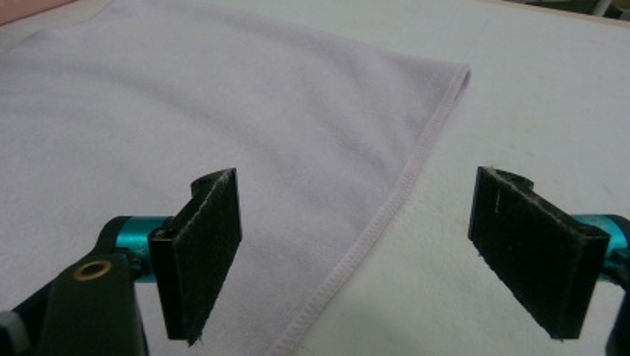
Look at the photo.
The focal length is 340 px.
Relative to the camera, the spot at pixel <554, 227> sits at a depth of 0.069 metres.
A string stretched from the spot at pixel <546, 184> to the spot at pixel <148, 254> would measure 0.200 metres.
The spot at pixel <148, 254> sits 0.074 metres from the camera.
